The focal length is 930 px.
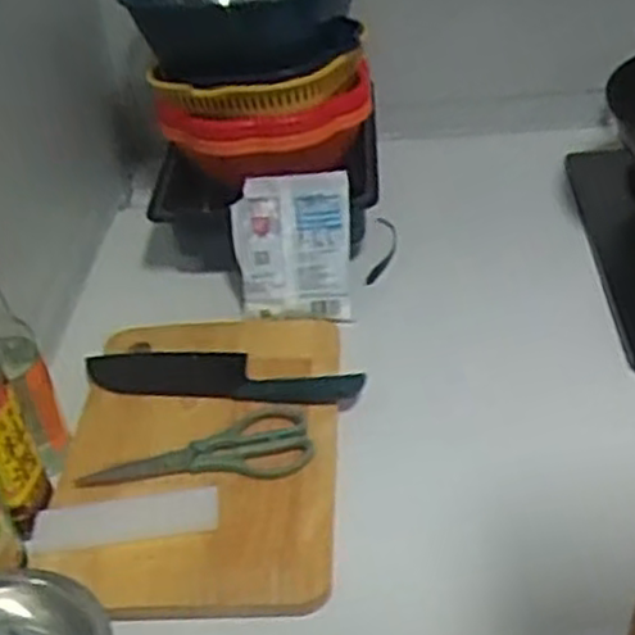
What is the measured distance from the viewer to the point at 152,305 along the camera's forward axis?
1.156 meters

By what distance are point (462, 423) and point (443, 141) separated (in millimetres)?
613

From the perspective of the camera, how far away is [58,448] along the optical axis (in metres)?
0.846

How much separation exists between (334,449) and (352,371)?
0.348 ft

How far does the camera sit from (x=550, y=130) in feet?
4.408

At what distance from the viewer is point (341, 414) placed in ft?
2.802

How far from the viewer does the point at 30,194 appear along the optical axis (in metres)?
1.080

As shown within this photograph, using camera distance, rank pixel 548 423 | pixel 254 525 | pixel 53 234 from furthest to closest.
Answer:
1. pixel 53 234
2. pixel 548 423
3. pixel 254 525

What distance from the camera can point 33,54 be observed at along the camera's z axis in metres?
1.055

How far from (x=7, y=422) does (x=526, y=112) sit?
0.934 m

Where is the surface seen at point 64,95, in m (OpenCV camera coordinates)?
(-0.300, -0.263, 1.131)

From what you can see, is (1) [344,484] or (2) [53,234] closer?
(1) [344,484]

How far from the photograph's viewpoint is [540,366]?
2.979 feet

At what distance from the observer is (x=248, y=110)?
104.4cm

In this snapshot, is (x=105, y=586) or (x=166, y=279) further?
(x=166, y=279)

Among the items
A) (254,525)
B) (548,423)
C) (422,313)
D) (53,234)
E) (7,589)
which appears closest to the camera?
(7,589)

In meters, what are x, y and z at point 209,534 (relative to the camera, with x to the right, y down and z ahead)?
(-0.086, 0.173, 0.742)

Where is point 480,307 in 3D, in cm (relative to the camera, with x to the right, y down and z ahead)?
(17.5, -1.1, 100.0)

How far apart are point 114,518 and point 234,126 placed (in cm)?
48.4

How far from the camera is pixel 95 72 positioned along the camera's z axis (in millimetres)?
1127

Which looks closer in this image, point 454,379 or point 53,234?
point 454,379

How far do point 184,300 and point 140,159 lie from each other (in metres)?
0.256

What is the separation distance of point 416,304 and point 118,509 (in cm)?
40.4
